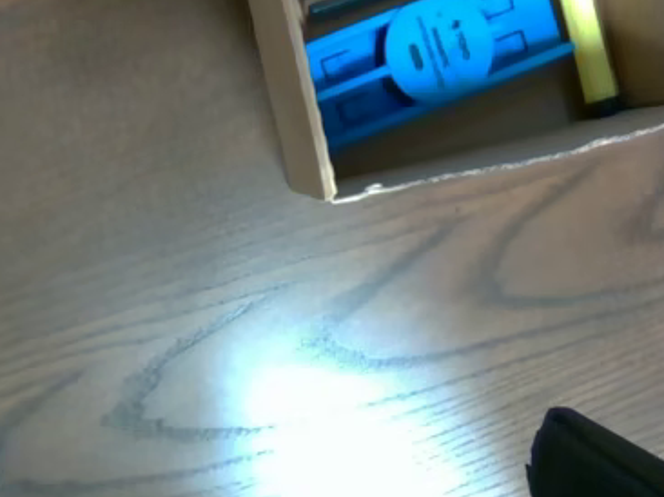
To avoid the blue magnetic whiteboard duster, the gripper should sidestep left.
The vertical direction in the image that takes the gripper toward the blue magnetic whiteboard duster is up.
